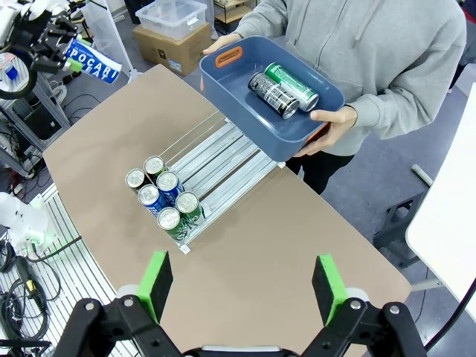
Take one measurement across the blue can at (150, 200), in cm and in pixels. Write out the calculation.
True size ≈ 4.5 cm
Edge pixels: (145, 206), (159, 192)
Size in pixels = √((159 - 145)² + (206 - 192)²) = 20 px
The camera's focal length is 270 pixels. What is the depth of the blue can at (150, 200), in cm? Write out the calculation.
Depth = focal length × true size / size in pixels = 270 × 4.5 / 20 = 60.8 cm
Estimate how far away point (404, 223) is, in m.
1.253
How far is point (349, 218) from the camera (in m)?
1.636
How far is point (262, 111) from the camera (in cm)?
58.2
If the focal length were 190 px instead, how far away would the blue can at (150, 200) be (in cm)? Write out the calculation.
Depth = focal length × true size / size in pixels = 190 × 4.5 / 20 = 42.8 cm
